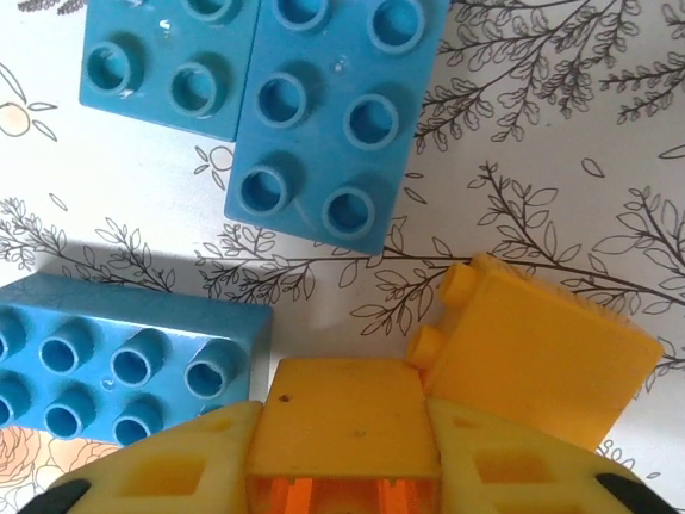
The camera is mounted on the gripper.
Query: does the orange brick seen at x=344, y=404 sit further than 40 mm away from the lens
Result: Yes.
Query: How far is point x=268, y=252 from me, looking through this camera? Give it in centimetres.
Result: ~11 cm.
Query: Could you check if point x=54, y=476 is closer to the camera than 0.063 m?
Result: No.
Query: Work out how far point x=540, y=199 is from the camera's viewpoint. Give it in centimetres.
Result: ~10 cm.
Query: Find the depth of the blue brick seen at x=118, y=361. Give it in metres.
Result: ~0.10 m.
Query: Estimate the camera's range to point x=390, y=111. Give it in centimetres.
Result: ~8 cm.
